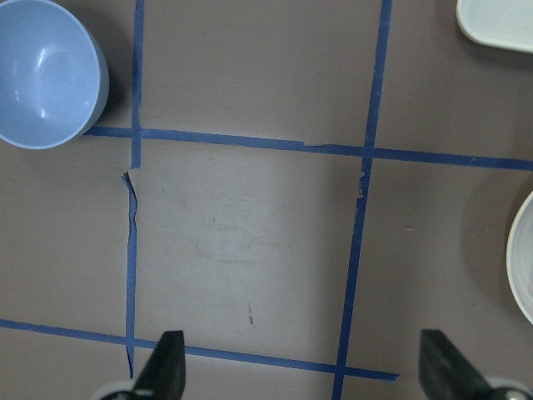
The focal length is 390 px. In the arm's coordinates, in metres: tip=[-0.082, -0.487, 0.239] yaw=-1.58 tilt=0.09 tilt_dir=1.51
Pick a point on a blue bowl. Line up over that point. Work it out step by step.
Blue bowl: at (54, 78)
Going straight down, the gripper lands at: (304, 230)
Offset right in the image ≈ -0.256 m
Offset up in the image ≈ 0.163 m
Image right, in the arm's axes = (cos(yaw), sin(yaw)) = (cos(-1.58), sin(-1.58)) = (-0.009, -1.000)
Image up, in the arm's axes = (-sin(yaw), cos(yaw)) = (1.000, -0.009)
Move = offset right × image right + offset up × image up = -0.256 × (-0.009, -1.000) + 0.163 × (1.000, -0.009) = (0.165, 0.255) m
Target = tip + move = (-0.082, -0.487) + (0.165, 0.255) = (0.083, -0.232) m
Length of the move = √(0.165² + 0.255²) = 0.304 m
Lined up before moving (within 0.02 m)? 0.304 ≥ 0.02, so no
